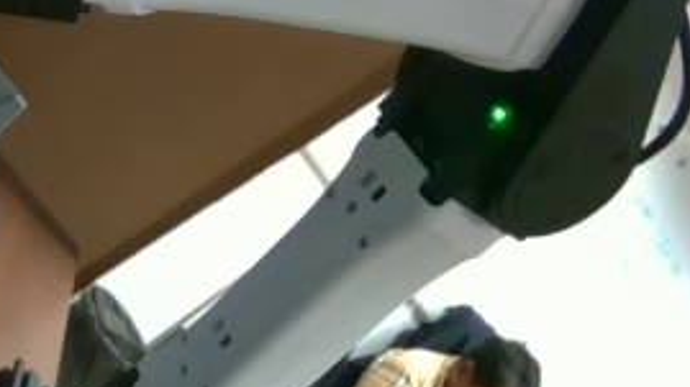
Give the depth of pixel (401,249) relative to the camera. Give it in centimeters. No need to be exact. 37 centimeters
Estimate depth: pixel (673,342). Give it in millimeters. 2917 millimeters
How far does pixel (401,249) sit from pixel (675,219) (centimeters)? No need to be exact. 261 centimeters
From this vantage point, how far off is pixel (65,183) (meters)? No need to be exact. 0.89 meters
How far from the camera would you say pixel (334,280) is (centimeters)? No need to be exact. 38 centimeters
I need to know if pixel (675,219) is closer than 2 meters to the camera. no
